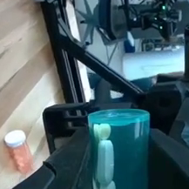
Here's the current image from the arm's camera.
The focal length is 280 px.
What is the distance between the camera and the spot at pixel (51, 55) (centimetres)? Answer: Its depth is about 54.7 centimetres.
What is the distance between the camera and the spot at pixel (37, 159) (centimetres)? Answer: Its depth is about 47.0 centimetres.
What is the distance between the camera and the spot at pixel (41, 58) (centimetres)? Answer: Its depth is about 50.3 centimetres.
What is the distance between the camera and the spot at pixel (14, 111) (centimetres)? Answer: Its depth is about 40.6 centimetres.
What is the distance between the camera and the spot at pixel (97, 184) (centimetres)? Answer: Its depth is about 9.2 centimetres.
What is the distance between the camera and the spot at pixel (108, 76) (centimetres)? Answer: Its depth is about 55.1 centimetres.
